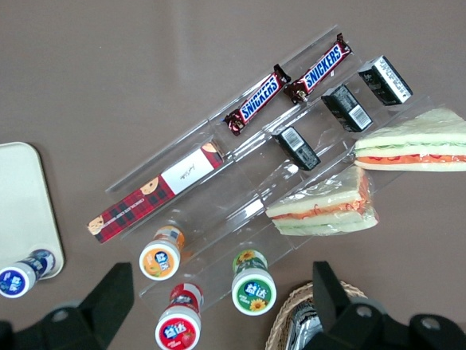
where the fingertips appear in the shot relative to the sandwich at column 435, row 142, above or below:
below
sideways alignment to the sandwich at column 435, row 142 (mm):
246 right
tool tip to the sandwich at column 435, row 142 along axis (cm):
23.4
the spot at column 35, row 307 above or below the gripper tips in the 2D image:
below
